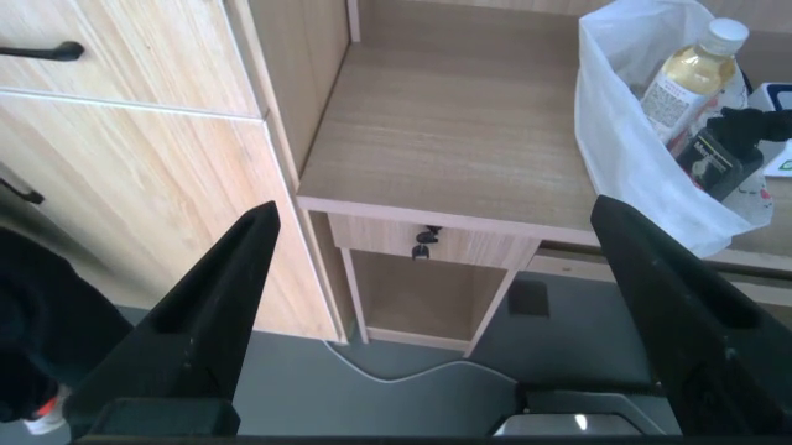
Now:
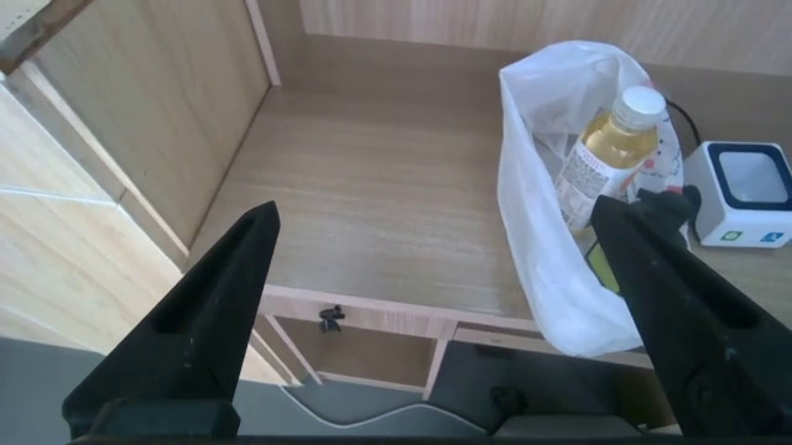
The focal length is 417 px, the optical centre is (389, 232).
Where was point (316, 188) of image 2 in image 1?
[406, 128]
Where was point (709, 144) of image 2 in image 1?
[768, 84]
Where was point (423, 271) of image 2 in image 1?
[513, 195]
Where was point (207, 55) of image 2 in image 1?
[318, 0]
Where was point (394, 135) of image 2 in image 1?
[470, 84]
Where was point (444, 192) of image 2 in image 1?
[523, 131]
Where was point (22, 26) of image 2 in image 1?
out of view
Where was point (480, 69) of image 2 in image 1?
[544, 30]
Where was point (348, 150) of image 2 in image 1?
[430, 96]
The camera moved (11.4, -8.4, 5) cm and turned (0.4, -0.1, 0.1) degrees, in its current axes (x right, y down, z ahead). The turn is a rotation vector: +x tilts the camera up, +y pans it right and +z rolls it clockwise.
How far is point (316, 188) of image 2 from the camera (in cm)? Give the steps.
Match in image 1: (406, 128)
Lens distortion: small
With the camera's turn undone = (406, 128) rotated by (-0.4, 0.1, -0.1) degrees = (407, 131)
Shift in x = 407 - 316 = 91 px
Pixels from centre = 407 - 389 = 18 px
Depth = (focal length · move right - pixels from centre · move ahead) / shift = (417 · 11.4 - 18 · 5) / 91 = (4753.8 - 90) / 91 = 4663.8 / 91 = 51.3 cm
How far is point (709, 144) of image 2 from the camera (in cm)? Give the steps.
Match in image 1: (768, 84)
Lens distortion: too large to triangulate
Estimated depth ≈ 46.6 cm
